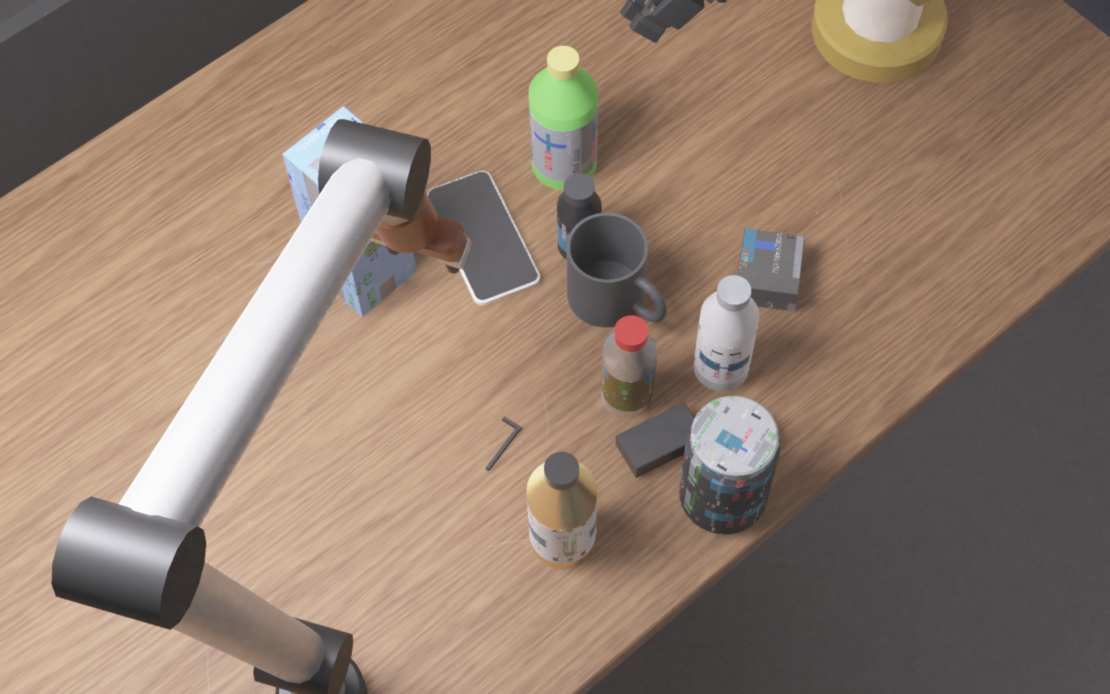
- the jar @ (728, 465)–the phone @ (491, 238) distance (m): 0.39
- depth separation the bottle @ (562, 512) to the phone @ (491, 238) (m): 0.26
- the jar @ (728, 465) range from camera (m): 1.41
